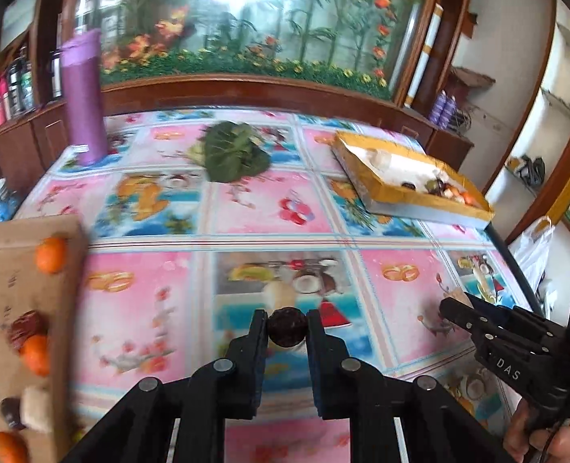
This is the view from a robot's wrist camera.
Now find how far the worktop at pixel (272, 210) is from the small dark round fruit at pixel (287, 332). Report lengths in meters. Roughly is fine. 0.19 metres
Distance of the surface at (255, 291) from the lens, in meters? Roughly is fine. 0.20 metres
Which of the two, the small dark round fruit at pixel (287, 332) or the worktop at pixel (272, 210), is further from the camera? the worktop
